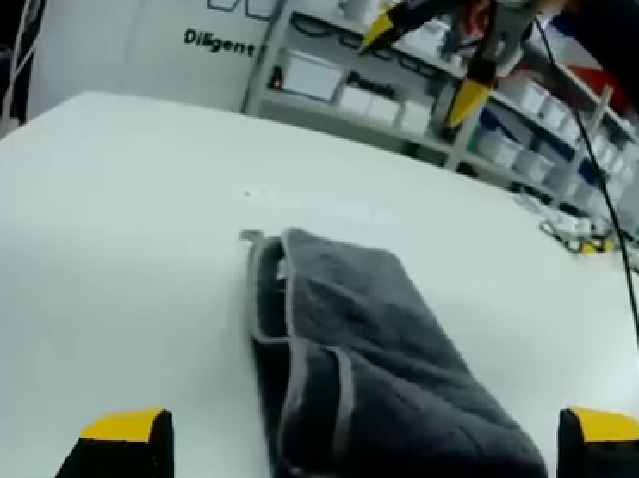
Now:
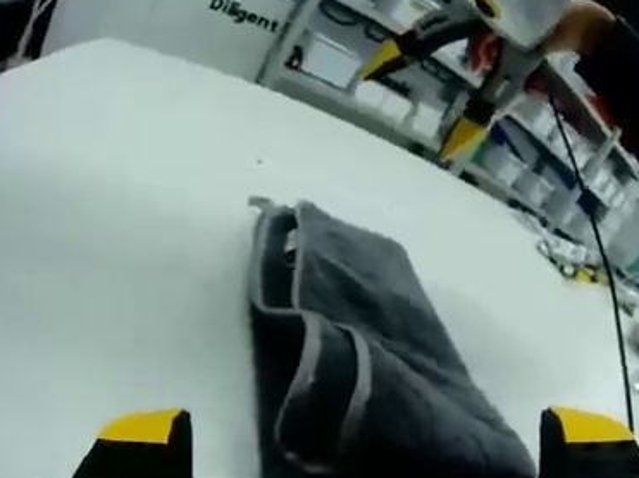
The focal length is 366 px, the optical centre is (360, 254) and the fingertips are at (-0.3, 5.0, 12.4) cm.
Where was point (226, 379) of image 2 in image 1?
[234, 405]
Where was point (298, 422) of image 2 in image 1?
[293, 439]
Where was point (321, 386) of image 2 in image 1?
[308, 405]
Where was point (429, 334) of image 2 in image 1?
[426, 338]
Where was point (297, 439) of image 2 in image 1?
[297, 454]
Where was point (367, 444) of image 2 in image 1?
[357, 452]
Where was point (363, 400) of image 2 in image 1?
[348, 413]
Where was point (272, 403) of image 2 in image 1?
[273, 424]
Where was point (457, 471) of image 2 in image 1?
[450, 465]
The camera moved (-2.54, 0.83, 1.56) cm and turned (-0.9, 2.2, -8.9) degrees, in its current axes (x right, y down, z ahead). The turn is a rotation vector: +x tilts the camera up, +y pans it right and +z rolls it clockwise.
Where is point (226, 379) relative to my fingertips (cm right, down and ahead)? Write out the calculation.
Match in image 1: (234, 405)
Lens distortion: too large to triangulate
Depth by eye ≈ 20.0 cm
Right of the camera ≈ -8.1 cm
Down from the camera ≈ 7.5 cm
From the fingertips = (right, down, depth) - fingertips = (-8.1, 7.5, 20.0) - (-0.3, 5.0, 12.4) = (-7.8, 2.5, 7.6) cm
Between the fingers? no
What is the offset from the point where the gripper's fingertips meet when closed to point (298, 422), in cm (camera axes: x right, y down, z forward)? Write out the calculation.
Match in image 1: (293, 439)
Lens distortion: too large to triangulate
Depth by eye ≈ 15.6 cm
Right of the camera ≈ -2.9 cm
Down from the camera ≈ 7.8 cm
From the fingertips = (right, down, depth) - fingertips = (-2.9, 7.8, 15.6) - (-0.3, 5.0, 12.4) = (-2.6, 2.8, 3.2) cm
Between the fingers? no
